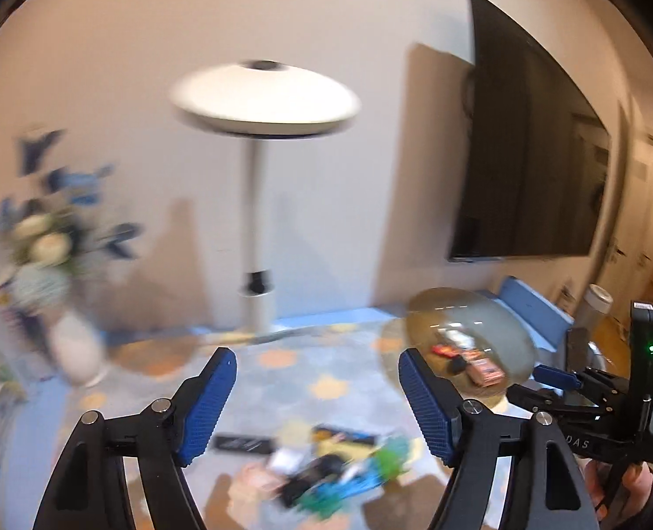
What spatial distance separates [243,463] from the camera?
0.796 ft

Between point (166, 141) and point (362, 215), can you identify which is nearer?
point (166, 141)

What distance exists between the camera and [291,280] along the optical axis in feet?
1.619

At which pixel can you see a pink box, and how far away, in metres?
(487, 372), 0.367 metres

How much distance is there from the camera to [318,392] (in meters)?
0.352

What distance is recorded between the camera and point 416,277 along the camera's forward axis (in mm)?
589

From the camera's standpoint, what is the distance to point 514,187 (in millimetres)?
437

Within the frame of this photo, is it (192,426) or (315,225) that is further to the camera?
(315,225)

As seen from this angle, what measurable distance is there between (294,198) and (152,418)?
15.78 inches

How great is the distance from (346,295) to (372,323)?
80mm

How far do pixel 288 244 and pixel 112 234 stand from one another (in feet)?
0.966

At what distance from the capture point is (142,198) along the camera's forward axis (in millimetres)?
345

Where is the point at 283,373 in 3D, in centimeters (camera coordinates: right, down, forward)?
(-6.2, 15.8, 36.8)

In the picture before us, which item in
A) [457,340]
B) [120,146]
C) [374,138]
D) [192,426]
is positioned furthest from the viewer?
[457,340]

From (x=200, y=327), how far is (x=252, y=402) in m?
0.219

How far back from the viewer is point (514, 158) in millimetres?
408

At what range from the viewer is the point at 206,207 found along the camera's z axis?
0.389 meters

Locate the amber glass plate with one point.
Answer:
[445,299]

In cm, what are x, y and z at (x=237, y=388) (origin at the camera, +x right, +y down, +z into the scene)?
(-12.4, 17.2, 33.5)
